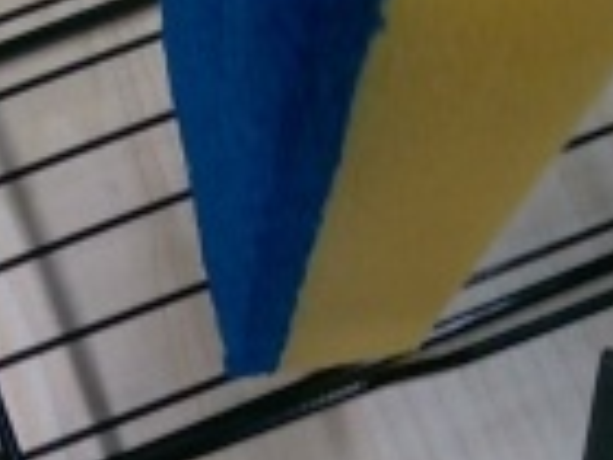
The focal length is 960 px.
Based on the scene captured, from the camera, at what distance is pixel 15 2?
0.784 ft

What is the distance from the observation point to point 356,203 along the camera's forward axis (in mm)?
103

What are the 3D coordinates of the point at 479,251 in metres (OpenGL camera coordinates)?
(0.021, -0.003, -0.123)

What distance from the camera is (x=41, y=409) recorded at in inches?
7.63

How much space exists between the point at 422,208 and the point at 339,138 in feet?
0.070

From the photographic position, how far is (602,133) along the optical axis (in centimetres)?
22.9

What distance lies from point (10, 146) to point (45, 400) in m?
0.063

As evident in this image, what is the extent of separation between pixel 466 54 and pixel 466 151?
0.017 metres

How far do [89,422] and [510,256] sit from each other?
0.098 meters

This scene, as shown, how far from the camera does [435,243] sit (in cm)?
11.8

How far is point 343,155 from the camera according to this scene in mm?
93

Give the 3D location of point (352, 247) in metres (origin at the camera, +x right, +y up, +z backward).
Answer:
(0.005, -0.002, -0.113)

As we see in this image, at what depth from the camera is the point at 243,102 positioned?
100 millimetres

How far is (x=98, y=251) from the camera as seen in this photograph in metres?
0.210

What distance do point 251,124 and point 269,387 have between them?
4.34 inches

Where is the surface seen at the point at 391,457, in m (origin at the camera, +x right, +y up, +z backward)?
(0.017, -0.047, -0.195)

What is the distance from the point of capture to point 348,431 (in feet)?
0.645
